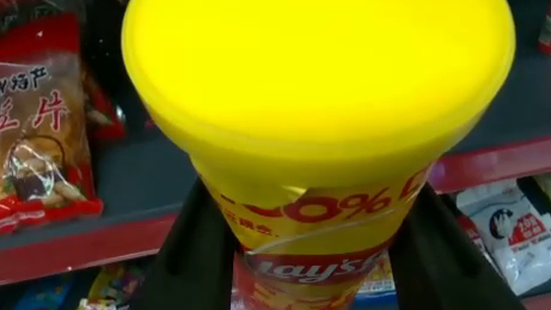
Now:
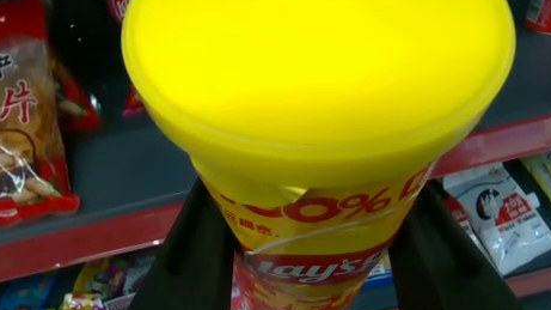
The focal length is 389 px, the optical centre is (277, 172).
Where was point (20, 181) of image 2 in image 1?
[49, 184]
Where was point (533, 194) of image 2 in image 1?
[548, 215]
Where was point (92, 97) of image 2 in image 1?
[118, 108]
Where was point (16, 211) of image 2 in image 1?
[43, 213]
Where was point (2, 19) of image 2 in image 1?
[40, 34]
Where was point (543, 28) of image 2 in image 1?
out of view
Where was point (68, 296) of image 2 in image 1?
[84, 301]
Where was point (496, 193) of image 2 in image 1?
[510, 213]
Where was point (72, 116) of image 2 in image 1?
[99, 125]
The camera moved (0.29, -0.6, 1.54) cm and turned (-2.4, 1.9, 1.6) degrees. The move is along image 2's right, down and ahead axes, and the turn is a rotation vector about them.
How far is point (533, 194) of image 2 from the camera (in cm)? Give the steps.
In image 1: (548, 215)
Lens distortion: small
With the camera's turn undone = (548, 215) rotated by (2.4, -1.9, -1.6) degrees = (529, 191)
Shift in x = 529 - 533 = -4 px, too small to triangulate
Estimated depth ~ 76.3 cm
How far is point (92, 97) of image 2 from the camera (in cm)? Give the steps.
In image 1: (118, 108)
Lens distortion: small
With the camera's turn undone = (118, 108) rotated by (2.4, -1.9, -1.6) degrees = (99, 95)
Shift in x = 99 - 92 = 7 px, too small to triangulate
Estimated depth ~ 52.0 cm
